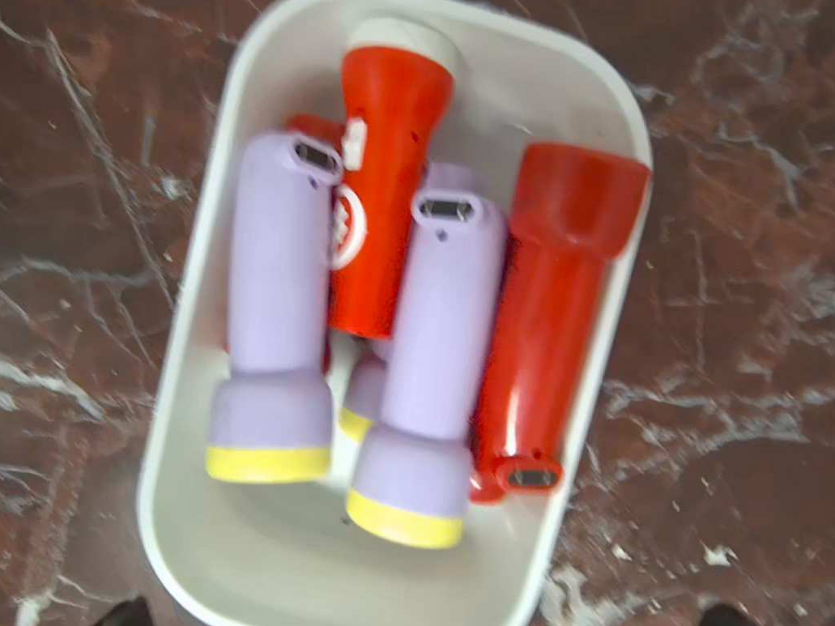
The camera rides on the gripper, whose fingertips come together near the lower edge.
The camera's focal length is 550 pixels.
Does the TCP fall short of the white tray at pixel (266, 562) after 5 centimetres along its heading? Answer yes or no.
yes

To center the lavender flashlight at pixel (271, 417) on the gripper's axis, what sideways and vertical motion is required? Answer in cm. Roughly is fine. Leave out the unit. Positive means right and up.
-5, -3

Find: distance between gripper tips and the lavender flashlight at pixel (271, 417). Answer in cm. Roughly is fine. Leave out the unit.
11

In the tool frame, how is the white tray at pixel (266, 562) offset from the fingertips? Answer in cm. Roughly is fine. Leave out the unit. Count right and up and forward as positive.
-7, -13, 12

